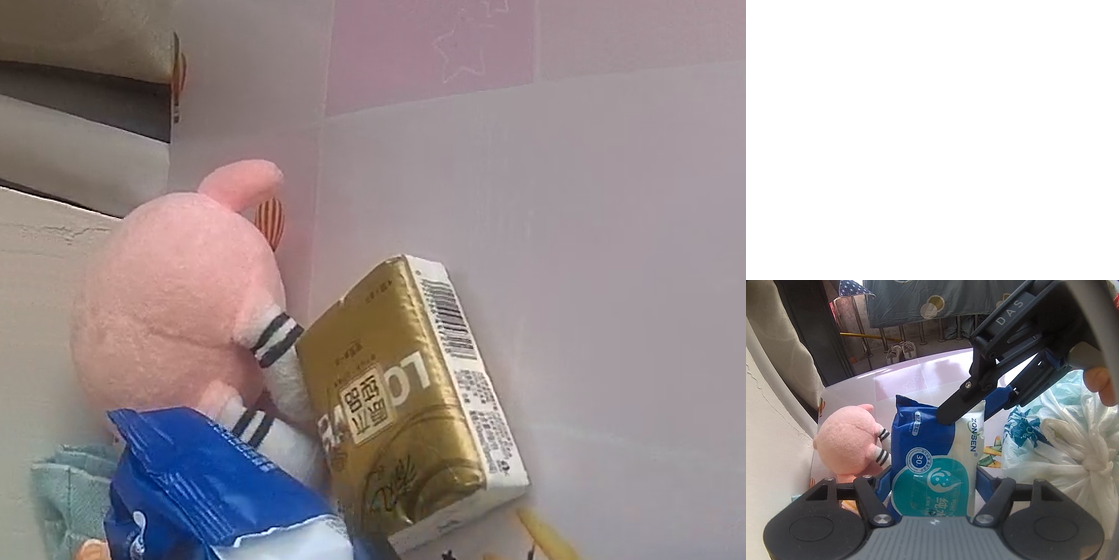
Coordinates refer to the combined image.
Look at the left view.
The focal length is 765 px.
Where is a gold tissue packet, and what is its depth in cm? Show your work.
Location: (410, 396)
Opposite edges: (352, 286), (450, 532)
Size in the image = √((450 − 352)² + (532 − 286)²) = 265 px
Actual size ≈ 8.4 cm
Distance = focal length × actual size / size in the image = 765 × 8.4 / 265 = 24.2 cm
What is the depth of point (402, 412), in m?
0.23
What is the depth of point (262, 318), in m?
0.28
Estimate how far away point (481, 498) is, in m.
0.21
